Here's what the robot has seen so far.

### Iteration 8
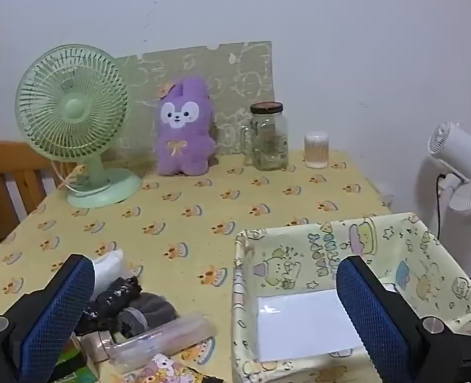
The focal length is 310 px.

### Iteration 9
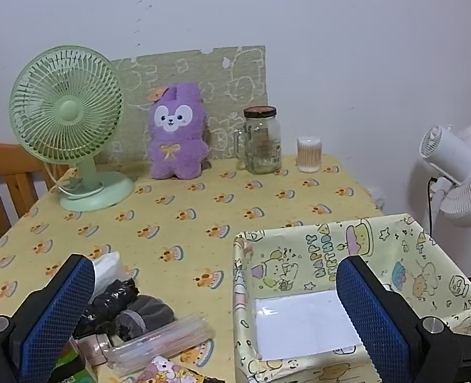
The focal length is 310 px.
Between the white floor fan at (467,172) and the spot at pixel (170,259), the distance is 71 cm.
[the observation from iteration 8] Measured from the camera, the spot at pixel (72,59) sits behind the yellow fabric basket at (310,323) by 15 cm.
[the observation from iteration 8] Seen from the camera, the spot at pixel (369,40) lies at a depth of 67 cm.
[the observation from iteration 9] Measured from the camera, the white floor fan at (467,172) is 62 cm away.
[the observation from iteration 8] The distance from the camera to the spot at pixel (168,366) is 25 cm.
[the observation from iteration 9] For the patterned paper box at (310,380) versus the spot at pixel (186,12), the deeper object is the spot at pixel (186,12).
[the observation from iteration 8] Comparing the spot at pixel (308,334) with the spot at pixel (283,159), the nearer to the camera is the spot at pixel (308,334).
